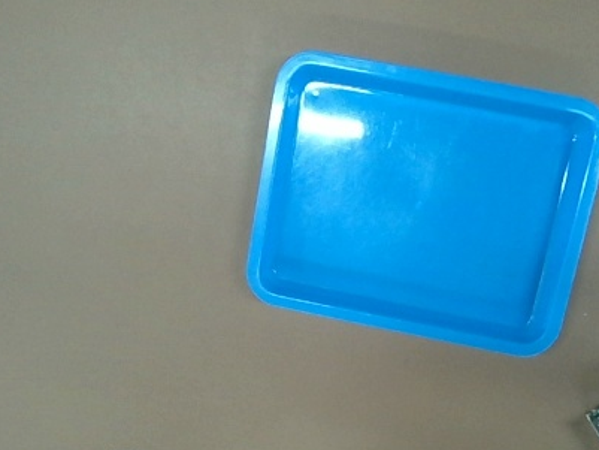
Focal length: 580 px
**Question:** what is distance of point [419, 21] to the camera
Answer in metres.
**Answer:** 0.595m.

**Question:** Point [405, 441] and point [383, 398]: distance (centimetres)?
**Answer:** Looks like 5.8cm.

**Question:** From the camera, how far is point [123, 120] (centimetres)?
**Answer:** Maybe 65.9cm.

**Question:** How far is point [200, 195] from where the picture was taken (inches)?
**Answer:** Looks like 25.7in.

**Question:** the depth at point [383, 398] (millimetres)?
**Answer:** Approximately 636mm.

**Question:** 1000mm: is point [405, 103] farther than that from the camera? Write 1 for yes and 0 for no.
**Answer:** 0

